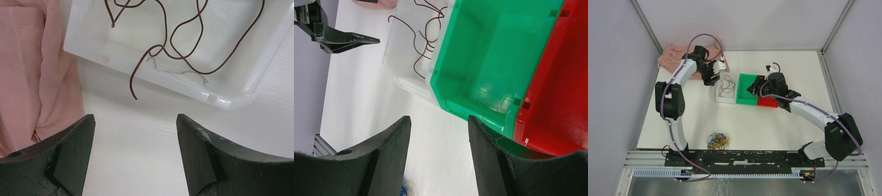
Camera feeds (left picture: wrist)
(1) In order to align with the pink cloth at pixel (1, 68), should the arm translate left or right? Answer in a sentence.
Solution: Relative to the end effector, the pink cloth at pixel (1, 68) falls on the left.
(2) How far does the hand have to reach forward to get level with the pink cloth at pixel (1, 68) (cm)? Roughly is fine. Answer in a sentence.
Solution: To be level with the pink cloth at pixel (1, 68), the gripper must still advance 9 cm.
